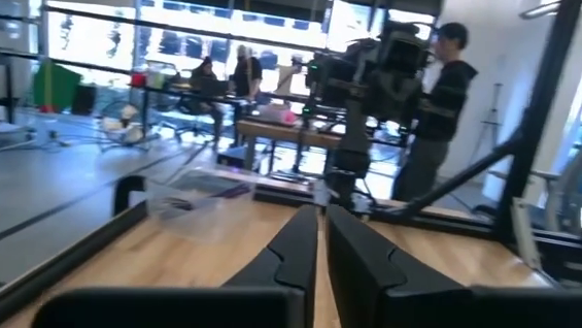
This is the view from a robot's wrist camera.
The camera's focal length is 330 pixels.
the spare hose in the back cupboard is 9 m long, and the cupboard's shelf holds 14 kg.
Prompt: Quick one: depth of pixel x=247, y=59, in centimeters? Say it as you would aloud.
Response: Three hundred sixty-seven centimetres.

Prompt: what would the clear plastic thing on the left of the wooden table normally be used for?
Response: it looks like a container, so it'd be used for holding or storing small items.

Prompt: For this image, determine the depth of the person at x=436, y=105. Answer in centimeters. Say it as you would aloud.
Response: Forty-five centimetres.

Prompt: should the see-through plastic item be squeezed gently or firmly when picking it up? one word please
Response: gently

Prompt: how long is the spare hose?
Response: the spare hose is 9 m long.

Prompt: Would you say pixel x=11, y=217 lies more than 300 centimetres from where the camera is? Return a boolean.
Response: False

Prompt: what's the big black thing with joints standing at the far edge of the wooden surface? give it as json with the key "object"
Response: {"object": "robot arm"}

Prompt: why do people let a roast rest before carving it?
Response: resting lets the juices settle back into the meat so it stays moist when cut.

